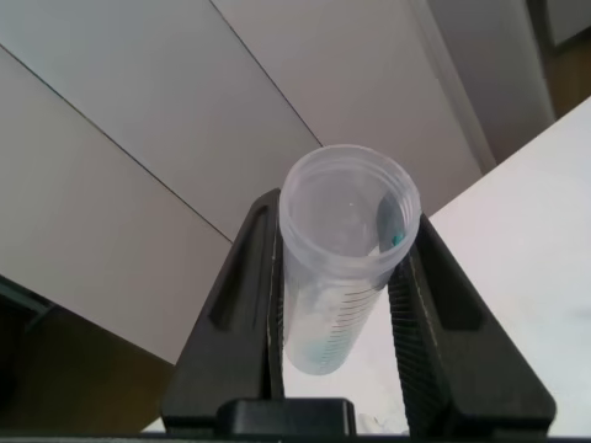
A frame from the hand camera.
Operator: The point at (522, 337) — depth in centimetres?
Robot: 29.4 cm
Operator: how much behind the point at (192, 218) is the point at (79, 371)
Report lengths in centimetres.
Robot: 126.8 cm
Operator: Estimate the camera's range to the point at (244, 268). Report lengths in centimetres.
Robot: 9.4 cm
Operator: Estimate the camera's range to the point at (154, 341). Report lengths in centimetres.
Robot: 114.6 cm
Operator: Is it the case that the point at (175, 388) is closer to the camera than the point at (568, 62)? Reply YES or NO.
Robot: YES
